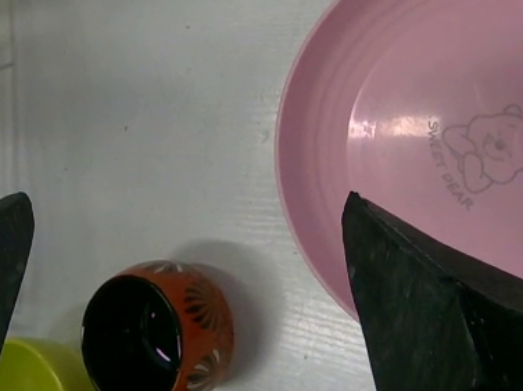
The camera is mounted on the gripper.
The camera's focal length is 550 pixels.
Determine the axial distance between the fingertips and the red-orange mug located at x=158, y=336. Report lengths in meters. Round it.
0.04 meters from the fingertips.
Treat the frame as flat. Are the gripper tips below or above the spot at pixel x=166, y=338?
The gripper tips appear above the spot at pixel x=166, y=338 in the frame.
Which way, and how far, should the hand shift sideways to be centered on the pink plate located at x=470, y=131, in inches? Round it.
5 inches right to line up with the pink plate located at x=470, y=131.
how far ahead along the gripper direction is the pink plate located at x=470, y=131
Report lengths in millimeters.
87 millimeters forward.
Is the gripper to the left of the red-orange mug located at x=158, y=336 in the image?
no
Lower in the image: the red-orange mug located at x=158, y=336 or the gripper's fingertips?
In the image, the red-orange mug located at x=158, y=336 appears lower than the gripper's fingertips.
